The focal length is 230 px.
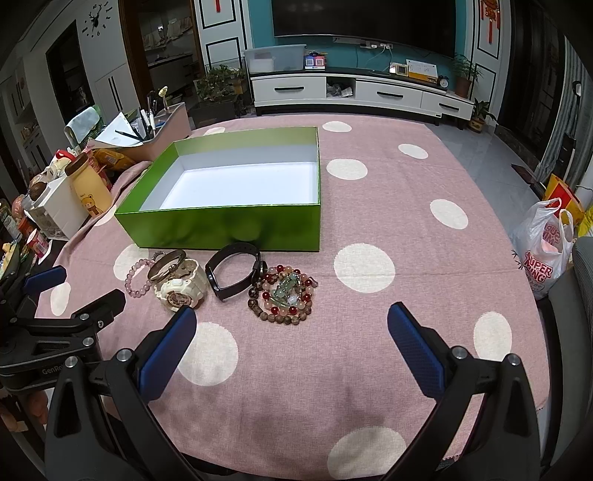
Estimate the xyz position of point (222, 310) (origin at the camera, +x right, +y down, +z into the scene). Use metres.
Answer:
(-0.076, 0.076, 0.231)

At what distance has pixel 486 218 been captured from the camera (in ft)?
0.955

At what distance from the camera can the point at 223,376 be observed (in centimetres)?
18.4

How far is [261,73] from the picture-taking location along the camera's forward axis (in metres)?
1.465

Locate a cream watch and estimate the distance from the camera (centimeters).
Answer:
[182, 287], 20.8 centimeters

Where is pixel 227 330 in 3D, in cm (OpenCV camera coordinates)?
(-6.8, 9.3, 21.6)

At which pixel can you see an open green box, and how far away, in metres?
(230, 228), 0.249 metres

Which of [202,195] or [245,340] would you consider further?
[202,195]

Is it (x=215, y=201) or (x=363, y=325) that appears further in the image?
(x=215, y=201)

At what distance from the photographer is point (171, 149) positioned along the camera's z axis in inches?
14.41

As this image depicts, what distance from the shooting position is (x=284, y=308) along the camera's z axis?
0.226 meters

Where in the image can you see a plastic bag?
(545, 244)

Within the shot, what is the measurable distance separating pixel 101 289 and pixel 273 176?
0.341m

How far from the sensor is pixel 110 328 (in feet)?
0.691

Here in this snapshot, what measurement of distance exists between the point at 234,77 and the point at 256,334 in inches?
82.54

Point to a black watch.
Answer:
[234, 276]

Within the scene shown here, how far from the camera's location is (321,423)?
15.1 centimetres

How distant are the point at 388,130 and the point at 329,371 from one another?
0.552m

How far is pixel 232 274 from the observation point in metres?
0.260

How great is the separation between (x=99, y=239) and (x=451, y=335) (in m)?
0.567

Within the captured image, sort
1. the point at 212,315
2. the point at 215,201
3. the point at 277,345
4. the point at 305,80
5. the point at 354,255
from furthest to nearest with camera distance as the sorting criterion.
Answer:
the point at 305,80
the point at 215,201
the point at 354,255
the point at 212,315
the point at 277,345
